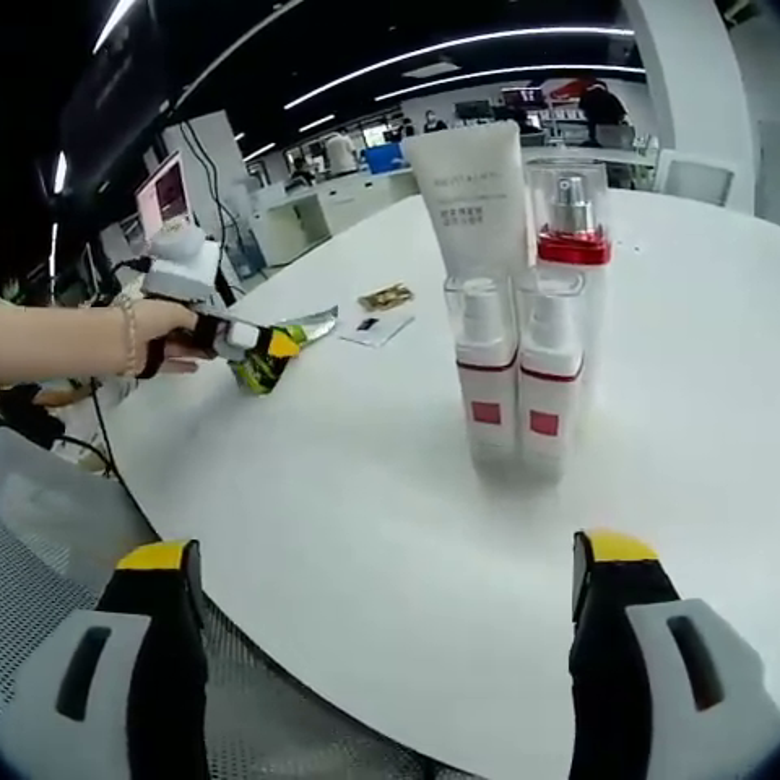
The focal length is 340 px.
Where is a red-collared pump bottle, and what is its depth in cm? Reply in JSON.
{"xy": [481, 316], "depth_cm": 14.2}
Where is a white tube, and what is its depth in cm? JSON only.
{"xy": [467, 169], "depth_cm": 14.2}
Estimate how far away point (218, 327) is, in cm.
29.6
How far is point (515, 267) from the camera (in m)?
0.163
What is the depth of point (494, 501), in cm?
19.0
